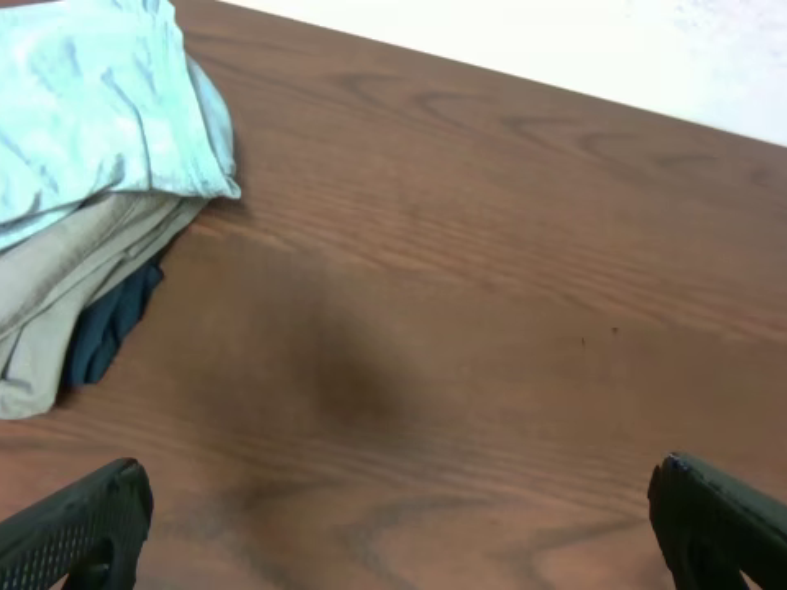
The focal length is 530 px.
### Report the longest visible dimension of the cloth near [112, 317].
It's 0.102 metres long.

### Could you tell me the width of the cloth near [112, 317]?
Just about 0.031 metres.

